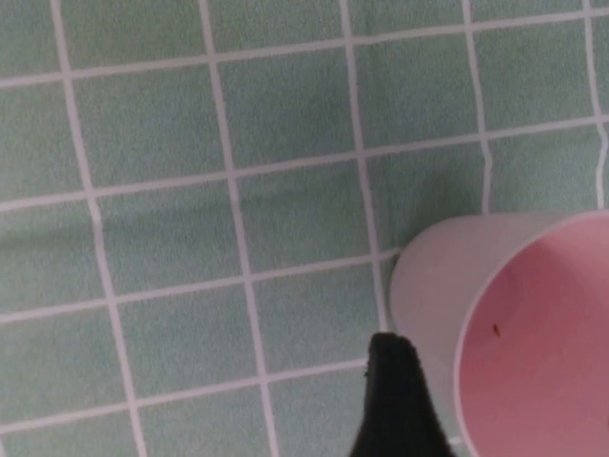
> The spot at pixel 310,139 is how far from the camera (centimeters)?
around 21.0 centimeters
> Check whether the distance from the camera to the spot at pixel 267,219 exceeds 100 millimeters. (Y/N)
Y
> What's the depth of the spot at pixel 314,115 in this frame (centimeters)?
around 21.0 centimeters
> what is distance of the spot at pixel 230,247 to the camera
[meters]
around 0.208 meters
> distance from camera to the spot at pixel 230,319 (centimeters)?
around 20.9 centimeters
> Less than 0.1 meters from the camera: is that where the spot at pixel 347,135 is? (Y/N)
N
